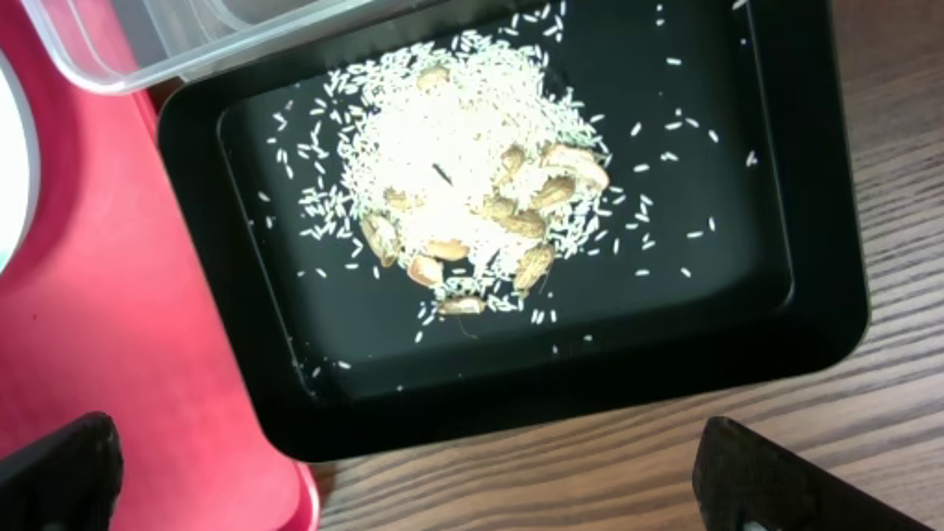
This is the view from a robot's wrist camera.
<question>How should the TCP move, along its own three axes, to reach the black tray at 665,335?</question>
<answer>Right 12.3 cm, down 9.7 cm, forward 16.9 cm.</answer>
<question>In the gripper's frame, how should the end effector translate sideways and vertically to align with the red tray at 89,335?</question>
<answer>Left 17.7 cm, down 12.2 cm.</answer>
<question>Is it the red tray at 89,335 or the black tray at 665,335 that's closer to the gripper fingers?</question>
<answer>The black tray.</answer>
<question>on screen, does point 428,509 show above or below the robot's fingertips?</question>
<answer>Below.</answer>
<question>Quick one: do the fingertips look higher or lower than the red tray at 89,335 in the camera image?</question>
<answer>Lower.</answer>
